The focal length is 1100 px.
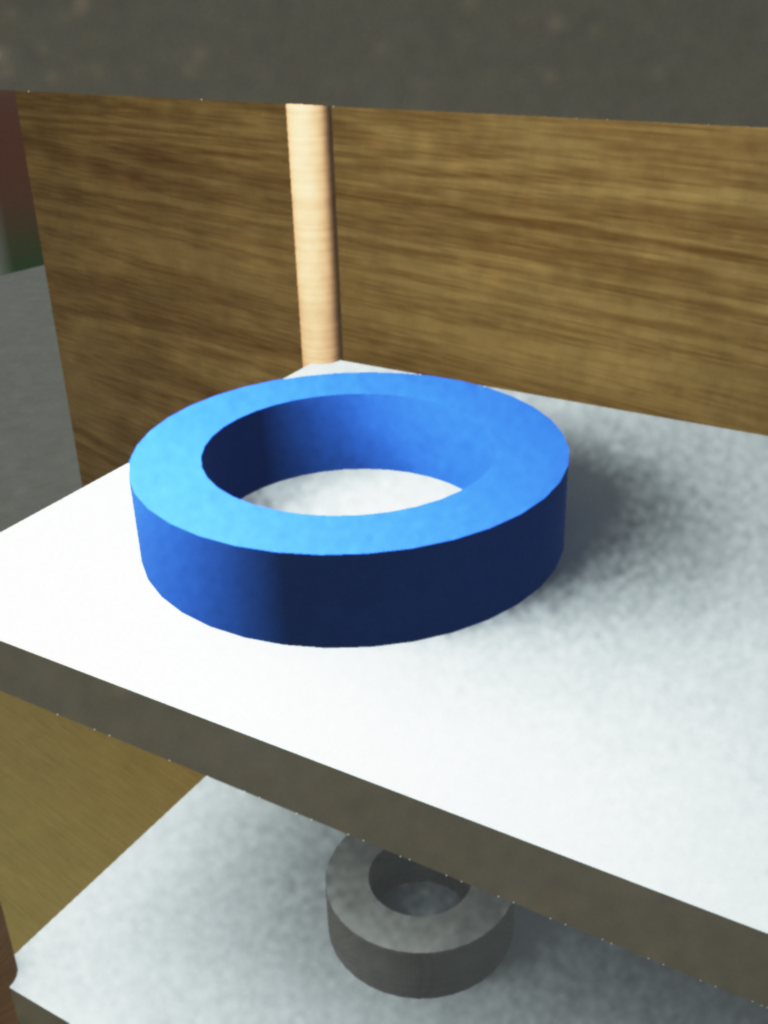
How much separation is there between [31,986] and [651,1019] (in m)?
0.183

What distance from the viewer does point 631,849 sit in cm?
18.8

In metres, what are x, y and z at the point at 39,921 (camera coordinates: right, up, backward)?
(-0.225, -0.268, -0.716)

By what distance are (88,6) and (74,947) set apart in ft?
0.918

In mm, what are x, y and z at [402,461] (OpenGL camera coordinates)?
(5, 15, -323)

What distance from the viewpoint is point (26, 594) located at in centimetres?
26.8

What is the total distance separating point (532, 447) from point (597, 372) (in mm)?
599

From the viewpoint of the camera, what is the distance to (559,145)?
807 mm

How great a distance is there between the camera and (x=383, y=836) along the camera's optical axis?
0.210 metres

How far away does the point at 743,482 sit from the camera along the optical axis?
312mm

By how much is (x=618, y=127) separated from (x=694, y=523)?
1.831 feet

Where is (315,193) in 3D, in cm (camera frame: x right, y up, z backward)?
(-2.4, 11.1, -38.2)

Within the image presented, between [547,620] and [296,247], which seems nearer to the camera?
[547,620]

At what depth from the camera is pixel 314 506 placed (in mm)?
306

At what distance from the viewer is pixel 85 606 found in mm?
263

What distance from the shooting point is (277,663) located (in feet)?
0.786

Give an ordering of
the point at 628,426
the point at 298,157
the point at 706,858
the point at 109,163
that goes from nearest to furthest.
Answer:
1. the point at 706,858
2. the point at 628,426
3. the point at 298,157
4. the point at 109,163

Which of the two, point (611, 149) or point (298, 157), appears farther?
point (611, 149)

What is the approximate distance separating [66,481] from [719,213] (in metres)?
2.482

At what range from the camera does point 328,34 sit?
14.7 centimetres

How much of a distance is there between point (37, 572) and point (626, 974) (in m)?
0.207

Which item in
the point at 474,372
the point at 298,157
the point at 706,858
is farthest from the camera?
the point at 474,372
